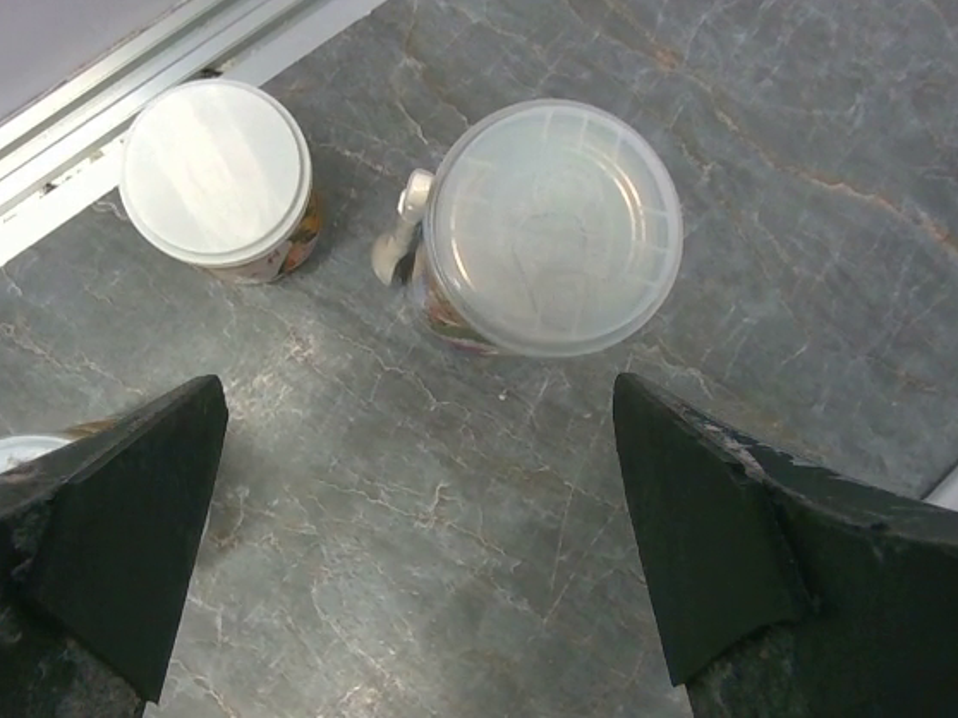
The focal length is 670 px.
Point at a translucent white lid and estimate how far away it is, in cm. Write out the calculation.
Position in the image: (555, 220)
Opposite edges: (498, 114), (612, 343)
Size in the image = sqrt((612 - 498)^2 + (343 - 114)^2) = 256 px
True size: about 6.4 cm
Depth = focal length * true size / size in the image = 670 * 6.4 / 256 = 16.8 cm
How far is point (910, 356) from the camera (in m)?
0.321
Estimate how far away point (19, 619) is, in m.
0.077
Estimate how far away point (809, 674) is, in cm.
7.1
